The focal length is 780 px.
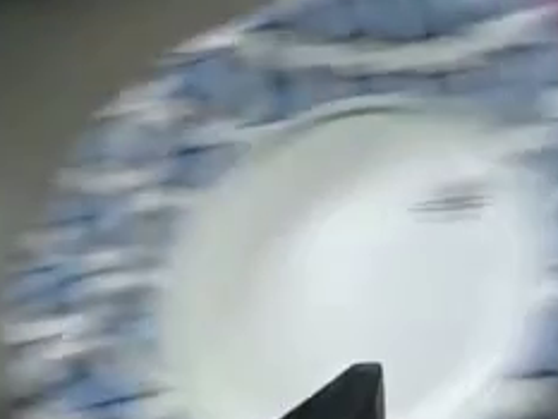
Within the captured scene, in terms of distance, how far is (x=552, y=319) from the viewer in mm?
162

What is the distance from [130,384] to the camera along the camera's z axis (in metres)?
0.239

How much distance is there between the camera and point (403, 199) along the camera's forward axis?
23.7cm

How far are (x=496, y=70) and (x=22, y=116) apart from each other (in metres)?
2.238

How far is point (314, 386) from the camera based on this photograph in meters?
0.224

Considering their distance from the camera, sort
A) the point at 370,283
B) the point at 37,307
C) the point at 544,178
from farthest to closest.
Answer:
the point at 37,307
the point at 370,283
the point at 544,178

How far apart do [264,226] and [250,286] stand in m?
0.021

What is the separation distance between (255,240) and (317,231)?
2.3 cm

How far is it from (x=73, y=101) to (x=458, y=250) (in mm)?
2113

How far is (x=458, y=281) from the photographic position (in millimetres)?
211

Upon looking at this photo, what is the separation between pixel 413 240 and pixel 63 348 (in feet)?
0.353

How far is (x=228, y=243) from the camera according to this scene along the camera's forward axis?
0.264m

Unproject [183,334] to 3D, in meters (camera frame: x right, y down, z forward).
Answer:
(-0.029, 0.039, 0.252)

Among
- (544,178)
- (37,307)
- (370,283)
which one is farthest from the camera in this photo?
(37,307)

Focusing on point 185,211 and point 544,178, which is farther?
point 185,211

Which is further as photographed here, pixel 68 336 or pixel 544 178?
pixel 68 336

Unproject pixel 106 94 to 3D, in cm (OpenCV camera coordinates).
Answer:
(-43.3, -29.5, 217.0)

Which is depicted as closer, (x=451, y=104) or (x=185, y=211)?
(x=451, y=104)

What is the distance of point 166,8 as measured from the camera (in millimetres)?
2230

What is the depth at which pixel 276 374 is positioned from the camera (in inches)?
9.16

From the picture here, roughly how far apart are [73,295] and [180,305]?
0.032 meters

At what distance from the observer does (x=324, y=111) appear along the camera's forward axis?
264 millimetres

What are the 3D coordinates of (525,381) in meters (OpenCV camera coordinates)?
(0.053, 0.037, 0.160)
